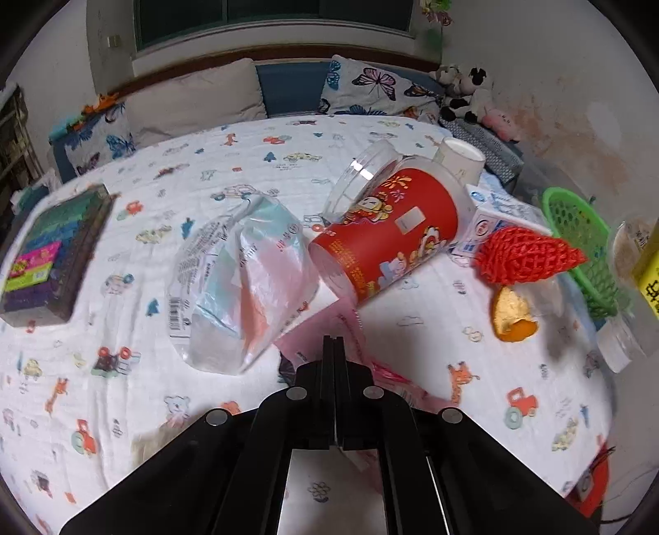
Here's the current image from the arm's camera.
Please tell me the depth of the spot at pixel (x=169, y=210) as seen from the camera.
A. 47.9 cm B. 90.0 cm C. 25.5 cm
C. 25.5 cm
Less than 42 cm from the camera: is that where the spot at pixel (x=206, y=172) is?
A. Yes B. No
A. Yes
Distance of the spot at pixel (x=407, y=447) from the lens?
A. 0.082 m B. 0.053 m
B. 0.053 m
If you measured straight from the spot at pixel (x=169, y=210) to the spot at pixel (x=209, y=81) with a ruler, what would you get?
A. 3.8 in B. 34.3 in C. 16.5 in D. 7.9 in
B. 34.3 in
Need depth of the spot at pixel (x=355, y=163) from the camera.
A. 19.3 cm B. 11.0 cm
A. 19.3 cm
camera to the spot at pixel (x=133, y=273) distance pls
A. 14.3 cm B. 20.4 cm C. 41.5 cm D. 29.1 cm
B. 20.4 cm
